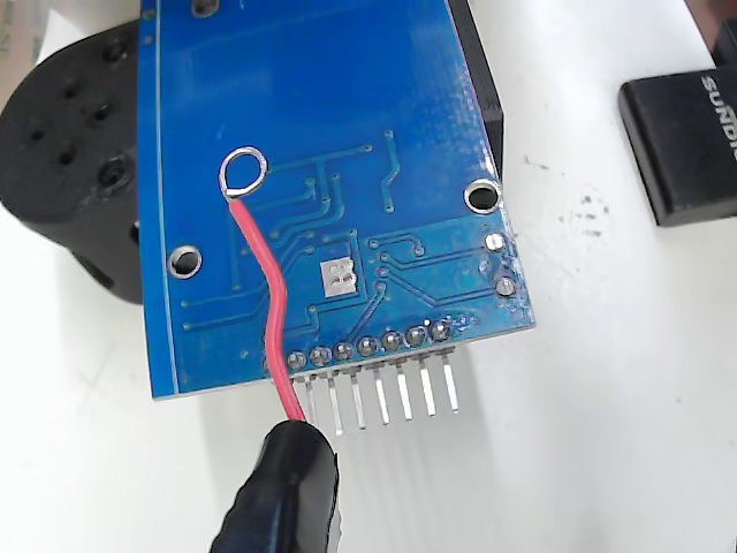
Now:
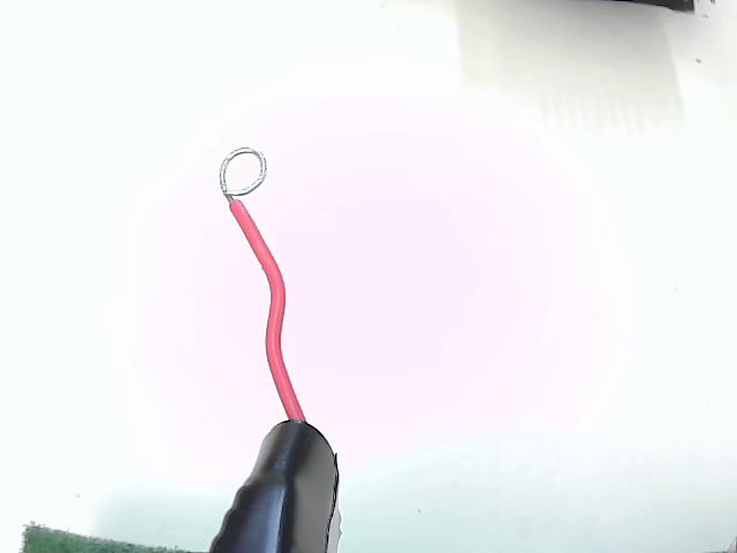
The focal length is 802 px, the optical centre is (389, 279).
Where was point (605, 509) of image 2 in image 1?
out of view
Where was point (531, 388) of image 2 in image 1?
out of view
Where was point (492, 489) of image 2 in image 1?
out of view
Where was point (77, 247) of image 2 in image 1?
out of view
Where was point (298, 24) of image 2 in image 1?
[29, 386]
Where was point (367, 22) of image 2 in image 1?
[92, 372]
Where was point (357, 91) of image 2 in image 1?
[101, 478]
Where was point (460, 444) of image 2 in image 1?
out of view
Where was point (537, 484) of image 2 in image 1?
out of view
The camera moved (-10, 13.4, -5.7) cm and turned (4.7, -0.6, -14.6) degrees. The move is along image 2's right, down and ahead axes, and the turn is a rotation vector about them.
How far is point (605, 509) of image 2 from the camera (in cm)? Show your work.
Same point in image 1: out of view, so can't triangulate
Depth by eye ≈ 22.7 cm
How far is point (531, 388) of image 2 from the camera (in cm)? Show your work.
Same point in image 1: out of view, so can't triangulate
Depth by eye ≈ 24.6 cm
